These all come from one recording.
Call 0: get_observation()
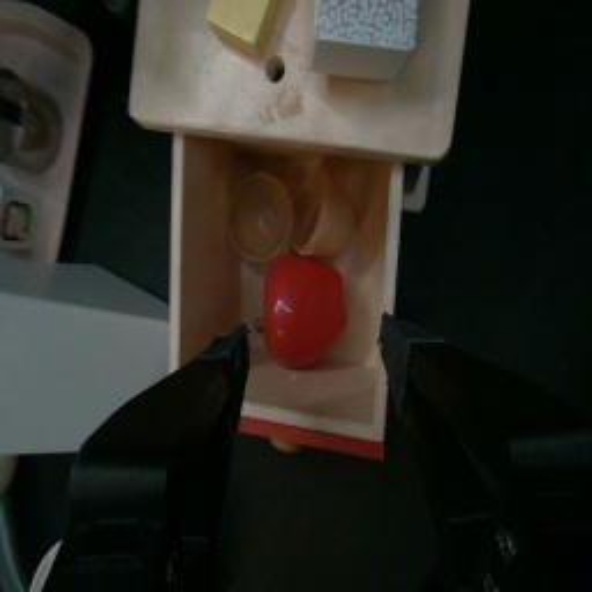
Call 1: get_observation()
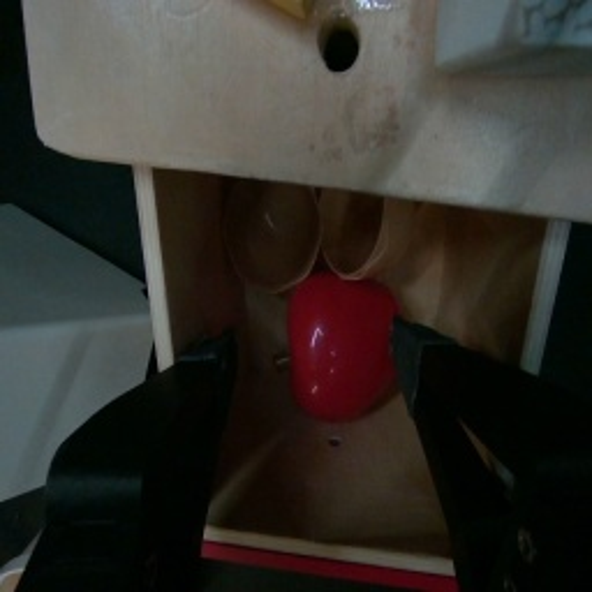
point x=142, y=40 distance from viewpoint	7.7 centimetres.
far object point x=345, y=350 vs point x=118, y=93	Point x=345, y=350.
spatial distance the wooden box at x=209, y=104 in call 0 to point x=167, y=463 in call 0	13.8 centimetres.
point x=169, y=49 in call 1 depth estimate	7.6 centimetres.
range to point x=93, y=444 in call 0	7.4 centimetres.
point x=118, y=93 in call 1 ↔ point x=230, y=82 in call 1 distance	2.6 centimetres.
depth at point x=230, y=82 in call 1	7.6 centimetres.
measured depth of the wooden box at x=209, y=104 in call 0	17.2 centimetres.
